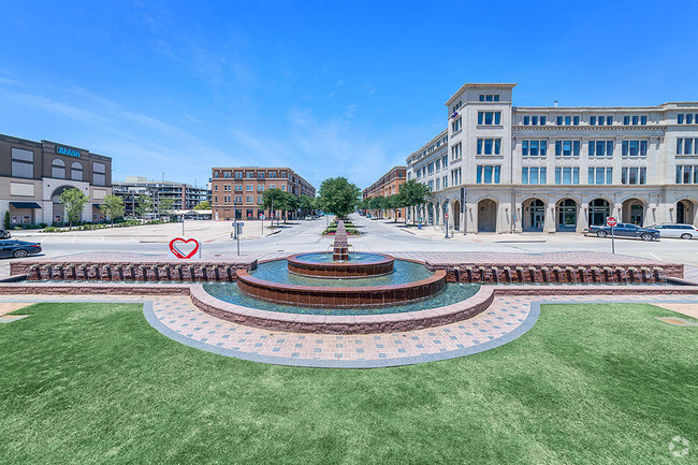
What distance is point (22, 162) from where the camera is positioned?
5488 cm

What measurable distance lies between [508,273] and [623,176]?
138ft

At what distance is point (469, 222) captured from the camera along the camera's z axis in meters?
41.5

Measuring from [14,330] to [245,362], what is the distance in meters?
6.23

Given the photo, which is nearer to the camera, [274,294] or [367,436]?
[367,436]

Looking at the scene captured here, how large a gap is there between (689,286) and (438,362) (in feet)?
38.4

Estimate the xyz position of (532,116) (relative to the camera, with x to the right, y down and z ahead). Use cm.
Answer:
(2414, -1529, 4088)

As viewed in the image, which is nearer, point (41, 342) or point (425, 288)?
point (41, 342)

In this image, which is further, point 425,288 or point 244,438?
point 425,288

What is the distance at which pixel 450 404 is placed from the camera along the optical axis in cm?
463

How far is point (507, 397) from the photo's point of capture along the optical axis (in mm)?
4789

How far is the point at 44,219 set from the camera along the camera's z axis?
188ft

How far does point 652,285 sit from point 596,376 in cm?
1022

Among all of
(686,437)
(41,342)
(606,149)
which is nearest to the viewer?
(686,437)

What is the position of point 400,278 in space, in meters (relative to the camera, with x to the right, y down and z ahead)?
(1.98, 1.80, 12.06)

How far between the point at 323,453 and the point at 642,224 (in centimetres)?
5474

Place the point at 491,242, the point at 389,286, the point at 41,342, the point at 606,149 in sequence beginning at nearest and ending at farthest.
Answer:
the point at 41,342 < the point at 389,286 < the point at 491,242 < the point at 606,149

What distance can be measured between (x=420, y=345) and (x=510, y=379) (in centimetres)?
194

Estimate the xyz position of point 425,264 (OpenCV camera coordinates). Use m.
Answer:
(3.46, 1.45, 13.96)

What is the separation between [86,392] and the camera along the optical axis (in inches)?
193

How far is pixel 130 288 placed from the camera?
10.7 m

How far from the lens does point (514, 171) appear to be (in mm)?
40781

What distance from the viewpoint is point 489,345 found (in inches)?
265
